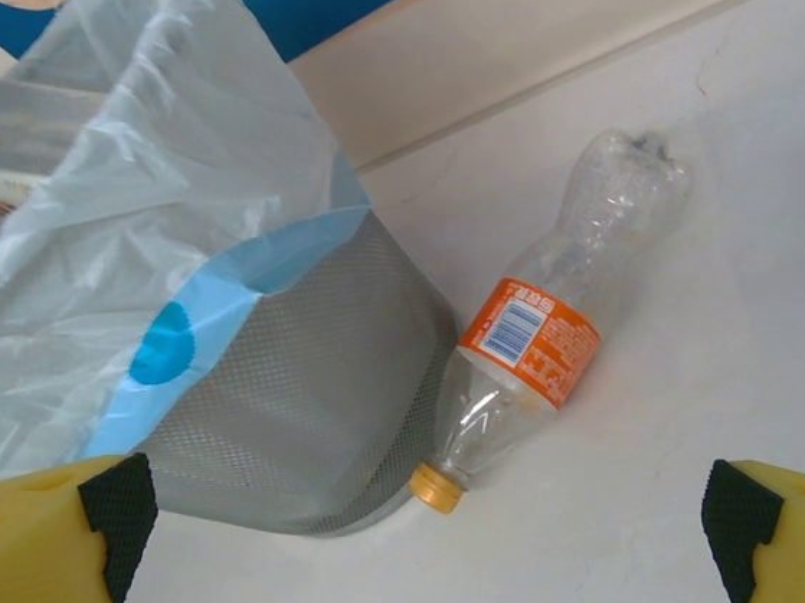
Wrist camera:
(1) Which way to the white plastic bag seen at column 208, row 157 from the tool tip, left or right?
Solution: left
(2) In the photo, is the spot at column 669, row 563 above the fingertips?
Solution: no
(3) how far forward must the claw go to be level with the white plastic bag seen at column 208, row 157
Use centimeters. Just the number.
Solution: 12.1
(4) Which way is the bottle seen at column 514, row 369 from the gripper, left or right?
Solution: right
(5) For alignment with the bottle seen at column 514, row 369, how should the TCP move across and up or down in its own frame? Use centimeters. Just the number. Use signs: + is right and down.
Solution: 4.7, 10.5
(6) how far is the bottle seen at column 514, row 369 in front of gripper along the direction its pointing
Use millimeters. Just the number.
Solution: 182
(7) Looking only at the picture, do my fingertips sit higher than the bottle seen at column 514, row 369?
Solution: no
